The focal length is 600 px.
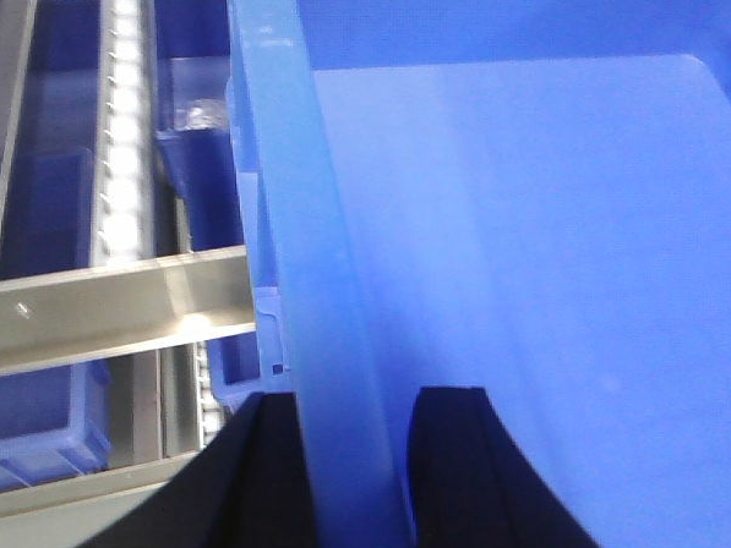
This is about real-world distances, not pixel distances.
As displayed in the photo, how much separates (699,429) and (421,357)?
14.4 cm

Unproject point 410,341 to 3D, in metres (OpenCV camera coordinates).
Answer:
(0.021, 0.032, 0.287)

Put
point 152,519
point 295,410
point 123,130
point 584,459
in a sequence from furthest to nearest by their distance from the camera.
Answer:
point 123,130 > point 584,459 > point 295,410 > point 152,519

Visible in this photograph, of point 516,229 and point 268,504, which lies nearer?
point 268,504

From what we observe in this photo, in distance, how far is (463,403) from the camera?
0.333ft

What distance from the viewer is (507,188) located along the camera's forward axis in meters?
0.318

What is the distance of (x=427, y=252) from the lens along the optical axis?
0.295 meters

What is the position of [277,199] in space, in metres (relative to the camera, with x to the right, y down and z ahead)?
(-0.017, -0.014, 0.114)

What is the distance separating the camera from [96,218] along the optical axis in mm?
400

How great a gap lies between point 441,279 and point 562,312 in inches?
2.58

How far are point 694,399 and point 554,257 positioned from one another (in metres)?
0.098

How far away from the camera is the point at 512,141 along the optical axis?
32.9 cm

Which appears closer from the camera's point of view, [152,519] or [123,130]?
[152,519]

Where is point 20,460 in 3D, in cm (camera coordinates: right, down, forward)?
(-41.2, 22.3, 72.7)

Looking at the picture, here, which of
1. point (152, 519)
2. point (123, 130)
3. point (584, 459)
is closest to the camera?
point (152, 519)

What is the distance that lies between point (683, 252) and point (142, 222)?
33.6 cm

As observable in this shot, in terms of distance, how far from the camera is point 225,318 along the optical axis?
44.5 cm

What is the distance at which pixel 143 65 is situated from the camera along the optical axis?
513 mm

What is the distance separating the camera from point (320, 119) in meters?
0.132

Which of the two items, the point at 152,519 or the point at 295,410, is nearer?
the point at 152,519

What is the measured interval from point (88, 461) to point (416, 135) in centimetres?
65.0

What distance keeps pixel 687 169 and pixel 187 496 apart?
35.9cm

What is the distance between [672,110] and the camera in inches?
14.59
